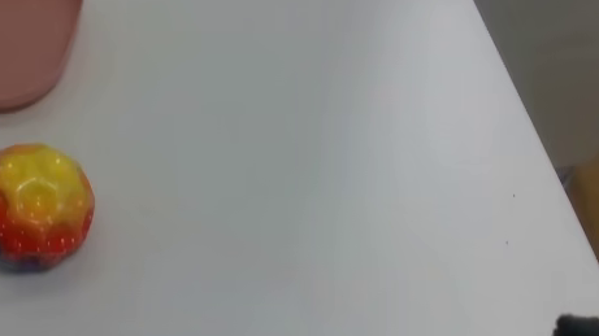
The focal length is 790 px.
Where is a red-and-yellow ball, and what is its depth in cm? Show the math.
Pixel: (29, 195)
Edges: (2, 261), (57, 150)
Size in the image = √((57 - 2)² + (261 - 150)²) = 124 px
True size ≈ 6.8 cm
Depth = focal length × true size / size in the image = 790 × 6.8 / 124 = 43.3 cm
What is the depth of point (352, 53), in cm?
54.6
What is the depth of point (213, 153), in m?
0.50
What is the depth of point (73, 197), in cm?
43.1
